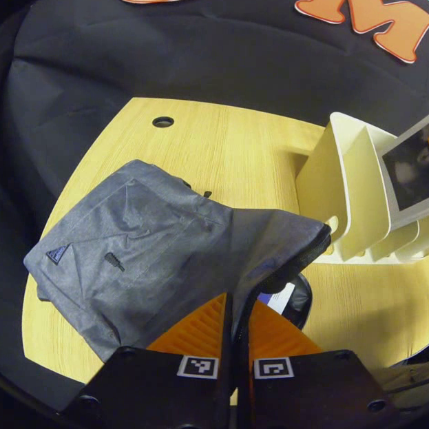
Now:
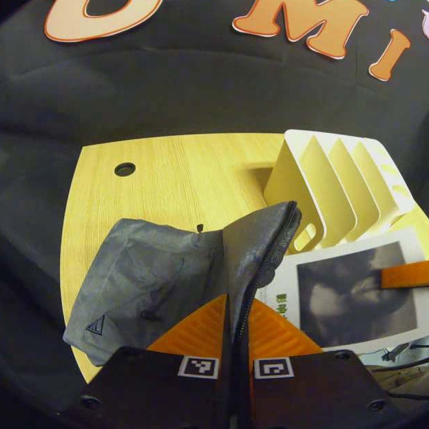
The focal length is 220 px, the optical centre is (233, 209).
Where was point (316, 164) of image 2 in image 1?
[360, 162]
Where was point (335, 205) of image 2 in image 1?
[369, 210]
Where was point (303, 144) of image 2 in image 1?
[350, 134]
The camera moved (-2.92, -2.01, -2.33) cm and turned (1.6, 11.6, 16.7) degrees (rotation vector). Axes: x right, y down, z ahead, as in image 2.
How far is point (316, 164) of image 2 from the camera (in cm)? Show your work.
Match in image 1: (360, 162)
Lens distortion: too large to triangulate
Depth by eye ~ 21.6 cm
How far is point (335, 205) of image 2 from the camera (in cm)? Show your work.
Match in image 1: (369, 210)
Lens distortion: too large to triangulate
Depth by eye ~ 19.7 cm
